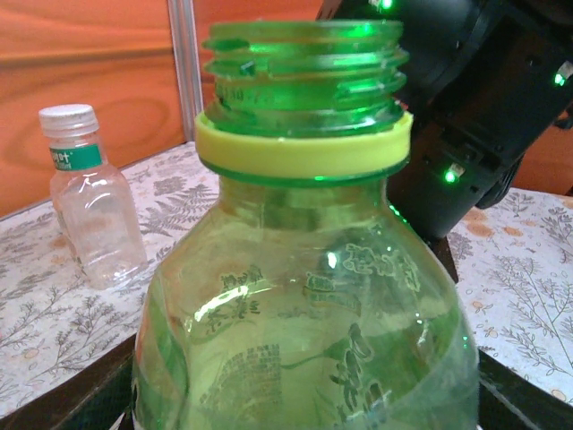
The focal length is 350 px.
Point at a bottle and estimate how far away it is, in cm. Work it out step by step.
Pixel: (92, 199)
Opposite edges: (64, 105), (117, 285)
Size in the image = √((117 − 64)² + (285 − 105)²) = 188 px
Physical size ≈ 16.6 cm
Distance = focal length × physical size ÷ size in the image = 350 × 16.6 ÷ 188 = 30.9 cm
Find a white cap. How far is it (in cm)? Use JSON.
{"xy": [64, 120], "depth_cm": 26.9}
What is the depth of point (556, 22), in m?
0.147
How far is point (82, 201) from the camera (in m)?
0.293
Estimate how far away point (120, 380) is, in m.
0.066
